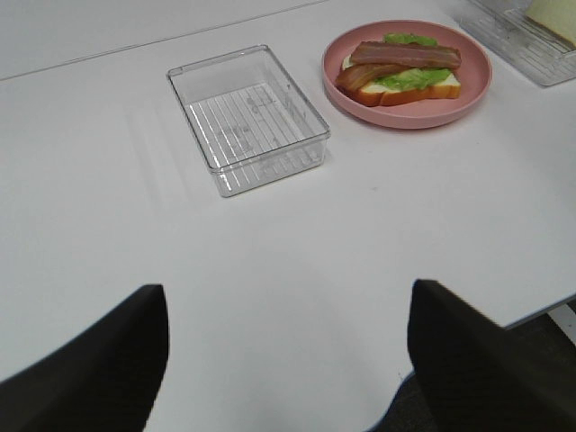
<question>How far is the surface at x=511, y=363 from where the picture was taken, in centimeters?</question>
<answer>About 7.8cm from the camera.</answer>
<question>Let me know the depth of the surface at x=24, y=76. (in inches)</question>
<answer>About 24.9in.</answer>
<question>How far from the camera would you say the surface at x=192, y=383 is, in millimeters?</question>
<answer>Close to 348mm.</answer>
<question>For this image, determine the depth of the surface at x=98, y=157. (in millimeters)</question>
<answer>Depth: 518mm.</answer>
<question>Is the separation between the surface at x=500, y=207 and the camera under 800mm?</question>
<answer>yes</answer>
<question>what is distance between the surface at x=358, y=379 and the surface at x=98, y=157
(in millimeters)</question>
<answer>About 373mm.</answer>
